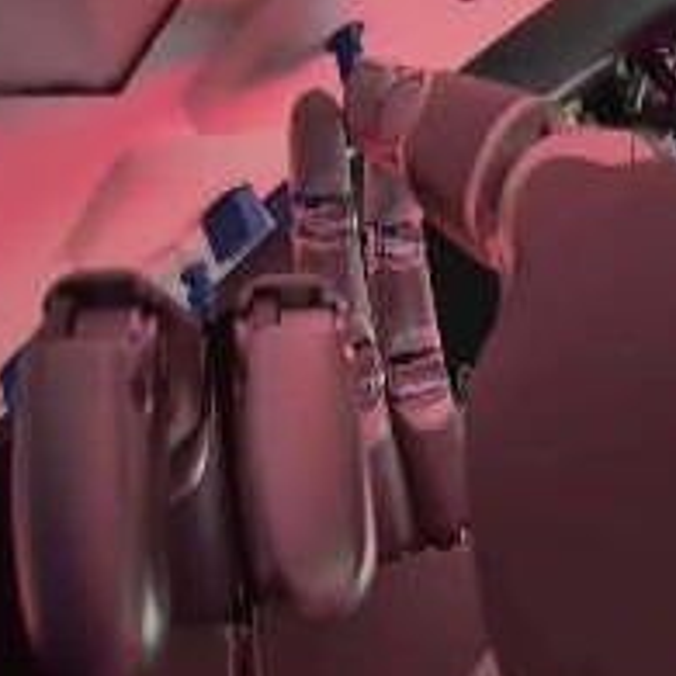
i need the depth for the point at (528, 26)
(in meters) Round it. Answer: 0.22 meters.
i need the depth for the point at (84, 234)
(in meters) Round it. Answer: 0.14 meters.
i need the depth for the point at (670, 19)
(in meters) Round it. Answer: 0.40 meters.
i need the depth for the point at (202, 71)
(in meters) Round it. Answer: 0.11 meters.
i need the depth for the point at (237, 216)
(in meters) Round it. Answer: 0.18 meters.
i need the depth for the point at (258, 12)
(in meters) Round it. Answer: 0.10 meters.
